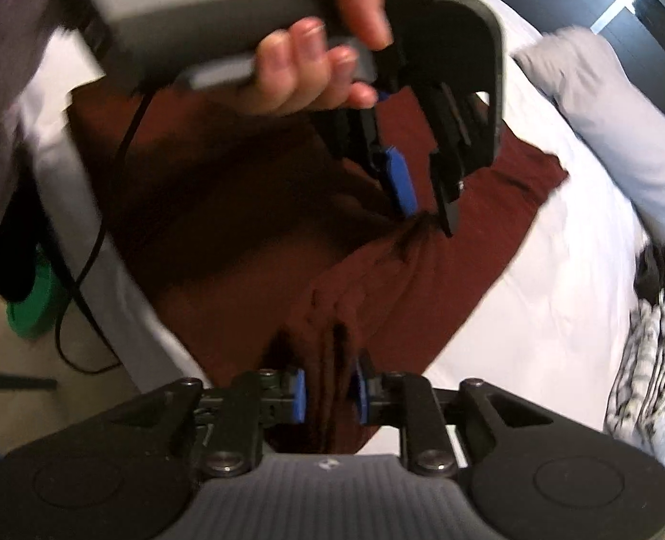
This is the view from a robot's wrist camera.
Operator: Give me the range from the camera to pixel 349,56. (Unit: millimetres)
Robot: Around 108 mm
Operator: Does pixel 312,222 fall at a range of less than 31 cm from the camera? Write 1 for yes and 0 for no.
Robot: 1
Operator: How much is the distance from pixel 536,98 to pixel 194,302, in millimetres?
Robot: Around 684 mm
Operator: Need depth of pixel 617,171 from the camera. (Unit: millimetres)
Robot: Around 558 mm
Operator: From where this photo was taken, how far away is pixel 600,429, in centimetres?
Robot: Around 25.8 cm
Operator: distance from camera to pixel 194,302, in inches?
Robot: Around 6.9 in
